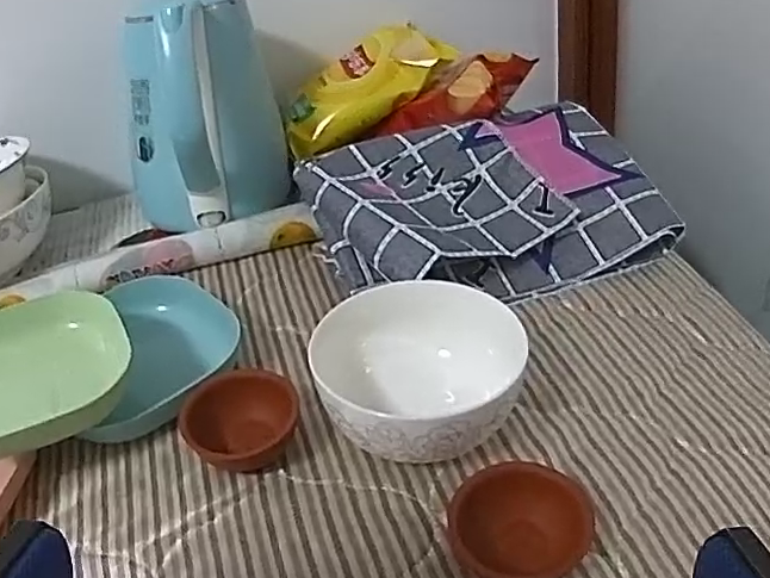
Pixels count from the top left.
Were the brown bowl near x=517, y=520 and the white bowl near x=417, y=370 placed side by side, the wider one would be the white bowl.
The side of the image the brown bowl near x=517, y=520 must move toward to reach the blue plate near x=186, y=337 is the left.
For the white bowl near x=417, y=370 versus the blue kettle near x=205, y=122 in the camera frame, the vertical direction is down.
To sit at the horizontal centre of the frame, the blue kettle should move right.
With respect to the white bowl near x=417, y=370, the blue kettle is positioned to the left in the frame.
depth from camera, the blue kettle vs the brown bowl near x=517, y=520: farther
